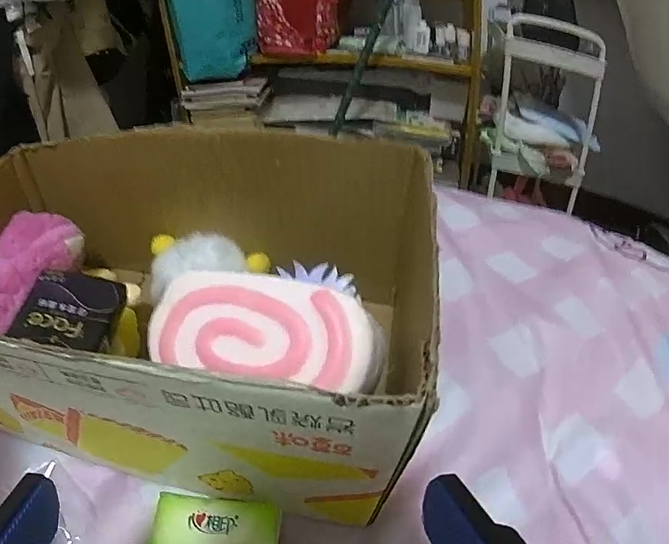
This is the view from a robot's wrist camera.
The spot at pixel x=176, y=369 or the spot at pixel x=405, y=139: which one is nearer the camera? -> the spot at pixel x=176, y=369
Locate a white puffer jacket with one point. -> I'd need a view that shows the white puffer jacket, and this one doesn't.
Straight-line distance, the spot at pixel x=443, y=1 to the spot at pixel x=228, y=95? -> around 59 centimetres
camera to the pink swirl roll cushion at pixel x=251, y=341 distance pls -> around 14 centimetres
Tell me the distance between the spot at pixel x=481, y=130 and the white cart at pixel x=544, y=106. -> around 18 centimetres
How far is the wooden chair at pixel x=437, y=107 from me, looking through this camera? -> I can't find the wooden chair in this picture.
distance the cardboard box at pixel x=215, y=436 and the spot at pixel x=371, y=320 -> around 6 centimetres
